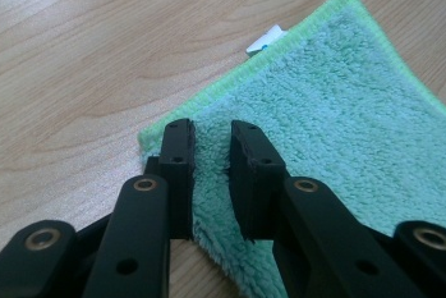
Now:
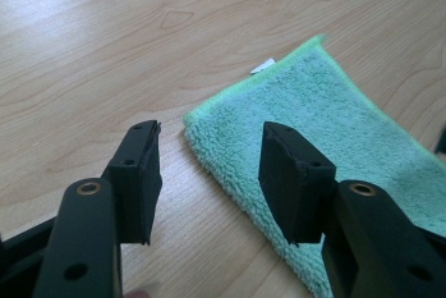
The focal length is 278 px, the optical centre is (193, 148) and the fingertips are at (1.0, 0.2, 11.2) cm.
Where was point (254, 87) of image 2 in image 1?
[248, 80]
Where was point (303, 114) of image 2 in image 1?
[324, 114]
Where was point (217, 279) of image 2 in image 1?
out of view
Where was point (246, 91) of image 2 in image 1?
[233, 88]
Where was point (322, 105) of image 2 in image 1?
[353, 98]
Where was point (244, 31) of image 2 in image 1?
out of view
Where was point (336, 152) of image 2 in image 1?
[374, 173]
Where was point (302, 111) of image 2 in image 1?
[322, 109]
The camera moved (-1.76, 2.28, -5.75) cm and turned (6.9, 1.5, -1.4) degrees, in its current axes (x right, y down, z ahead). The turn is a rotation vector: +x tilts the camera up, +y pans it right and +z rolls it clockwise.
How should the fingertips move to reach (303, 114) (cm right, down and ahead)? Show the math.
Same point in image 1: (324, 114)
Lens distortion: small
With the camera's turn undone = (324, 114) rotated by (-6.9, -1.5, 1.4) degrees = (315, 151)
Shift in y = 151 - 114 = 37 px
Pixels from centre = 151 - 148 = 3 px
Depth = (focal length * move down - pixels from centre * move ahead) / shift = (278 * 2.28 - 3 * (-5.75)) / 37 = (633.84 - (-17.25)) / 37 = 651.09 / 37 = 17.6 cm
Right of the camera = (x - centre x) * depth / focal length = (303 - 193) * 17.6 / 278 = 7.0 cm
Down from the camera = (y - centre y) * depth / focal length = (114 - 148) * 17.6 / 278 = -2.2 cm
Offset = (right, down, depth) - fingertips = (7.0, -2.2, 17.6) - (1.0, 0.2, 11.2) = (6.0, -2.4, 6.4) cm
If I closed now, would that point be between the fingertips? no
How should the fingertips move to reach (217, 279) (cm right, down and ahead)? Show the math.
Same point in image 1: out of view, so can't triangulate
Depth ≈ 13.4 cm
Right of the camera = (x - centre x) * depth / focal length = (217 - 193) * 13.4 / 278 = 1.2 cm
Down from the camera = (y - centre y) * depth / focal length = (279 - 148) * 13.4 / 278 = 6.3 cm
Offset = (right, down, depth) - fingertips = (1.2, 6.3, 13.4) - (1.0, 0.2, 11.2) = (0.2, 6.1, 2.2) cm
If I closed now, would that point be between the fingertips? no
